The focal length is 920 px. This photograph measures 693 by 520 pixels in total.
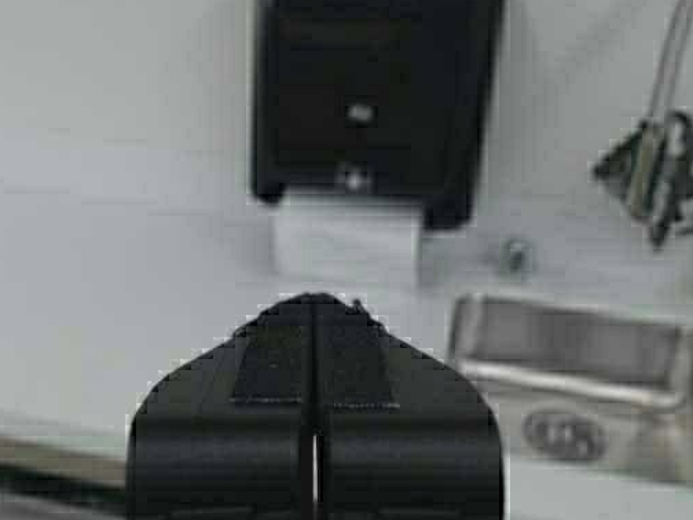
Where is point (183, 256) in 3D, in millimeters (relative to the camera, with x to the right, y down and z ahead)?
(-219, -5, 1223)

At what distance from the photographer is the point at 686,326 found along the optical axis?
1168mm

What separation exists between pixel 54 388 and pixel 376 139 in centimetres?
46.6

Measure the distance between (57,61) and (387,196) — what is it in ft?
1.811

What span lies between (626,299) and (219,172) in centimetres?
59.6

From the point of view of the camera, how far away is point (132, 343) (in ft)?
3.310

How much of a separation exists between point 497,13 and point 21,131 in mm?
740

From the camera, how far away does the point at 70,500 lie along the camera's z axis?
3.050 ft

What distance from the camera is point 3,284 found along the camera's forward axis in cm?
111.5

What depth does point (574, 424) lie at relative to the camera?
3.847 ft

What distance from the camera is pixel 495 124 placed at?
1235 mm

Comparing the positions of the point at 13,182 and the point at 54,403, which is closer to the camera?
the point at 54,403

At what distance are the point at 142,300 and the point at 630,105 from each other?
672 millimetres

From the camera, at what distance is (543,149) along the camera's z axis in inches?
48.75

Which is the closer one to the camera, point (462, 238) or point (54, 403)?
point (54, 403)

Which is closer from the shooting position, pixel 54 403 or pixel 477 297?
pixel 54 403

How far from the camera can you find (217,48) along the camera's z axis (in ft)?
4.148

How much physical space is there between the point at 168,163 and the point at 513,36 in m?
0.521

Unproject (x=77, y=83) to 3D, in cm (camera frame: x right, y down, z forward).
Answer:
(-39.1, -25.7, 132.7)

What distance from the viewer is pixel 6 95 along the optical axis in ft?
4.456

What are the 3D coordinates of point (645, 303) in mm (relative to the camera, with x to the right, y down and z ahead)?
(394, 57, 1212)
